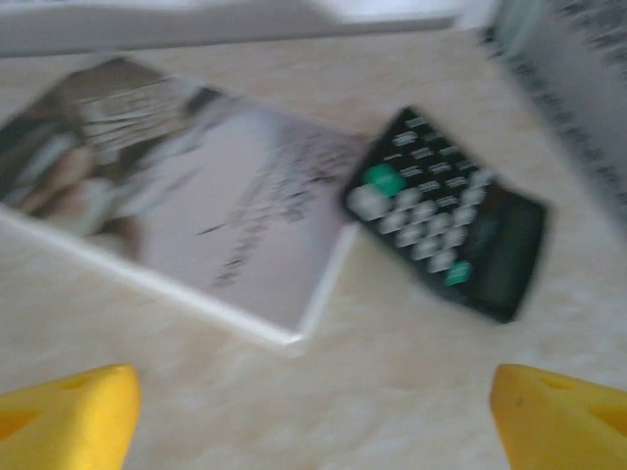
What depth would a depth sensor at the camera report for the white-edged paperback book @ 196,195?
approximately 266 mm

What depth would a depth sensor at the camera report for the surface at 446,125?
approximately 381 mm

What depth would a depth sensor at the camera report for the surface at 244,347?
approximately 254 mm

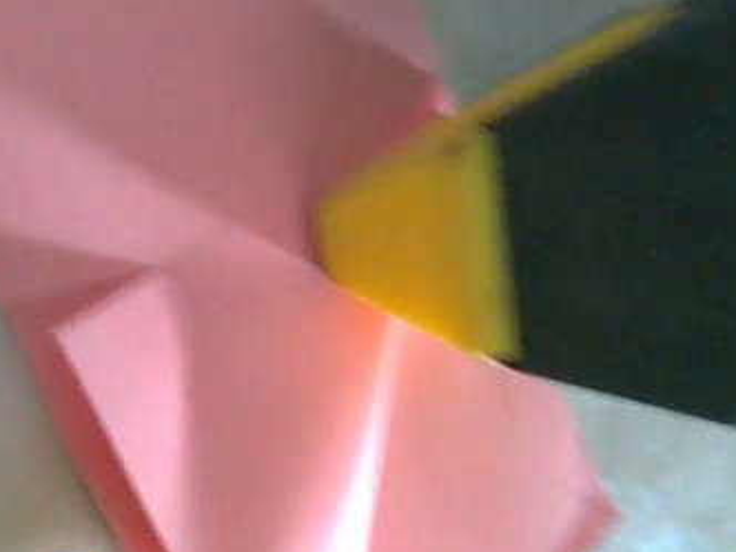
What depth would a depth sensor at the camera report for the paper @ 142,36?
approximately 135 mm

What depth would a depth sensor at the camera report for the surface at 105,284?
approximately 129 mm

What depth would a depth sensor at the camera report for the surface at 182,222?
approximately 138 mm

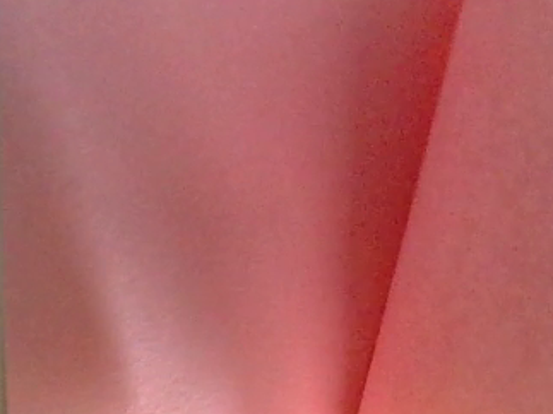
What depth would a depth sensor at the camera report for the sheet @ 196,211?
approximately 75 mm

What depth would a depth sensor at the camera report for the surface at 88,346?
approximately 70 mm

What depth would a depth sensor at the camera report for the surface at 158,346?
approximately 77 mm

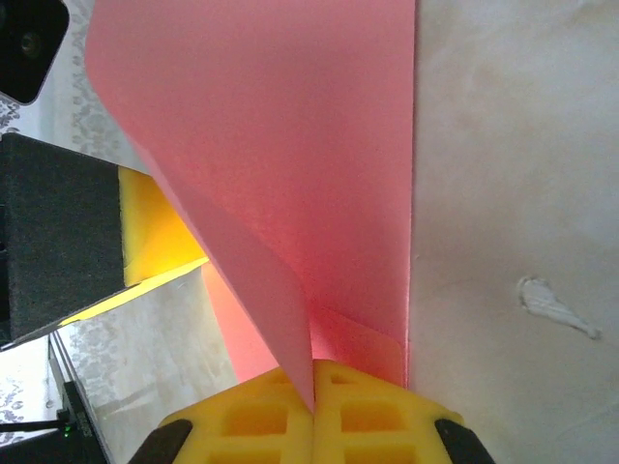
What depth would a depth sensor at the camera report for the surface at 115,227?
approximately 109 mm

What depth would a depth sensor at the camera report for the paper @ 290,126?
approximately 105 mm

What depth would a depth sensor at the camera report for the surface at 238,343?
approximately 137 mm

